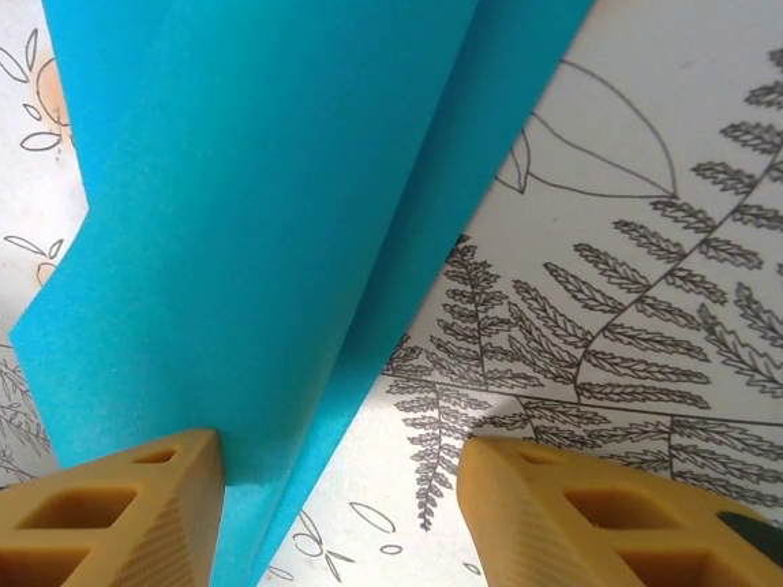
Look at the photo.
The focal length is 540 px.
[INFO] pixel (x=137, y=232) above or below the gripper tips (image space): Above
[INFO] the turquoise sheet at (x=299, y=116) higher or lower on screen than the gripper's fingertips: Higher
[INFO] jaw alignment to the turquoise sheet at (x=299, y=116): Left: 0.007 metres, up: 0.058 metres
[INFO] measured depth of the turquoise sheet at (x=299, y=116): 0.070 metres
